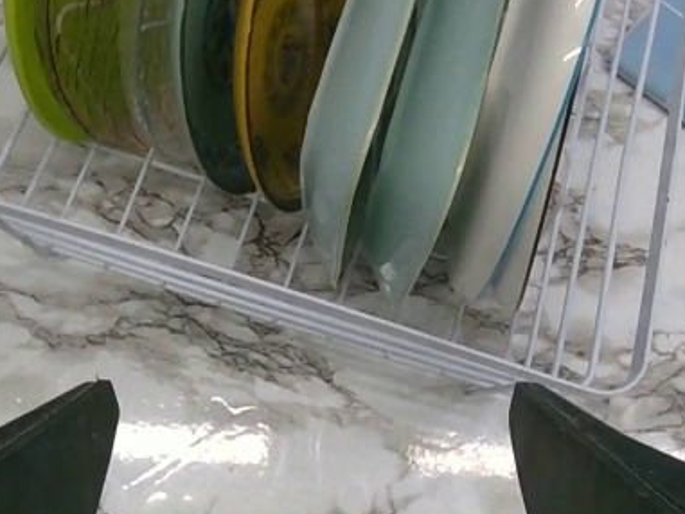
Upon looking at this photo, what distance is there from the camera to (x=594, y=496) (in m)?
0.100

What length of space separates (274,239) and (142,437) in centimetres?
12.7

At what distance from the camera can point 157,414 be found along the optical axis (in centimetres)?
35.4

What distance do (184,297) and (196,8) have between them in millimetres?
151

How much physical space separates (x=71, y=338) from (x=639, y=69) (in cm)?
38.3

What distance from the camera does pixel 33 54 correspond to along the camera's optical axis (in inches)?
11.60

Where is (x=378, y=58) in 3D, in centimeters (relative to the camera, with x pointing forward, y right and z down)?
(26.0, 1.3, -7.1)

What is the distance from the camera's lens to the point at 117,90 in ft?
1.001

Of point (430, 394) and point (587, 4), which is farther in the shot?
point (430, 394)

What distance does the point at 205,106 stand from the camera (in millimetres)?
305

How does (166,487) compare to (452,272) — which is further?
(166,487)

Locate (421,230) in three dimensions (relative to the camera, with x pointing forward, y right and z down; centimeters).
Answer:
(26.1, 2.9, -0.9)

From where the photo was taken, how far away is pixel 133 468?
0.343 metres

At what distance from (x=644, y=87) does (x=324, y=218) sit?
0.286 metres

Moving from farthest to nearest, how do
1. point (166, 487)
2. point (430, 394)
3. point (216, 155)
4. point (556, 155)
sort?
point (430, 394) > point (166, 487) > point (216, 155) > point (556, 155)

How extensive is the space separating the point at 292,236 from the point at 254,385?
8.7 cm

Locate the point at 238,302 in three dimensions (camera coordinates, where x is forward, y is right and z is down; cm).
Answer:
(36.2, -5.4, 2.4)

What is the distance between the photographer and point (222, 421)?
14.03 inches

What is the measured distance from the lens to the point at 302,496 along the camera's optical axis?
348 millimetres

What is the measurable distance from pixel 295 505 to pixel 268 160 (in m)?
0.173

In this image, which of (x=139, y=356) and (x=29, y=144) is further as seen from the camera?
(x=29, y=144)

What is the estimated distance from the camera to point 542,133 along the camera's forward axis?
22.7 cm

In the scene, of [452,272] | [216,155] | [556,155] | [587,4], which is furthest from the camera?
[216,155]
